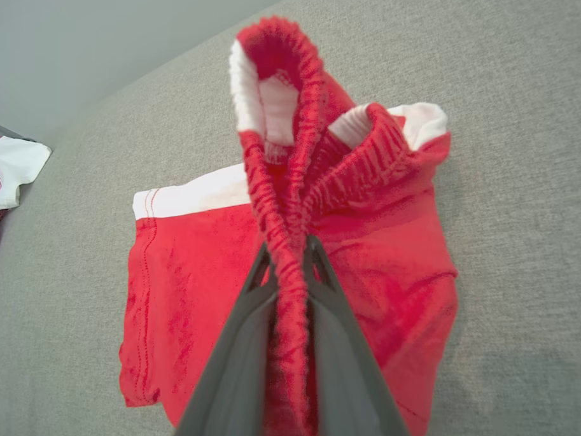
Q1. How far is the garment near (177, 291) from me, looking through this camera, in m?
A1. 0.202 m

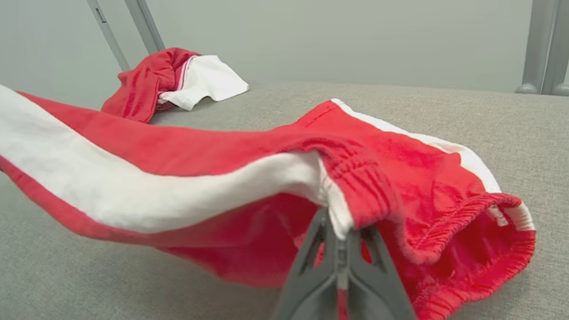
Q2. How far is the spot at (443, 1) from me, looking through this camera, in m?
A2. 0.658 m

